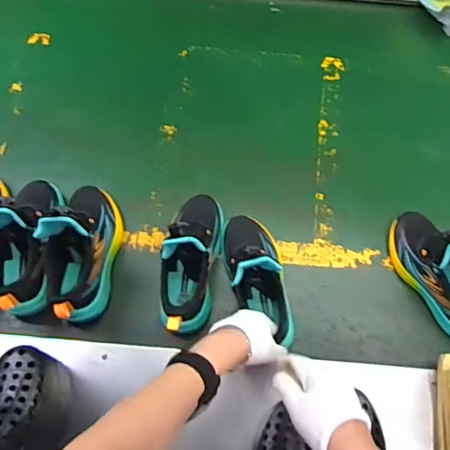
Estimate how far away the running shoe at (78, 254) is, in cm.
73.2
